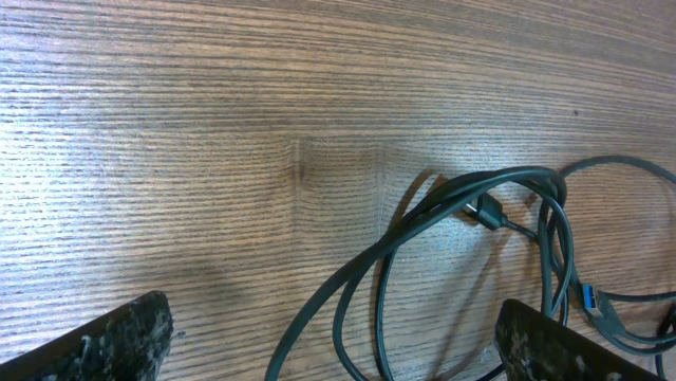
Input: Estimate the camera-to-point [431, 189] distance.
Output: Estimated at 6.2 in.
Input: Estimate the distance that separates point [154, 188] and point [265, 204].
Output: Straight line: 1.5 in.
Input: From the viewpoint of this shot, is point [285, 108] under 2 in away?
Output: No
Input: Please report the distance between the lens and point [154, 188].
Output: I'd estimate 4.6 in.
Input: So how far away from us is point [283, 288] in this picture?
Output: Looks like 5.3 in.
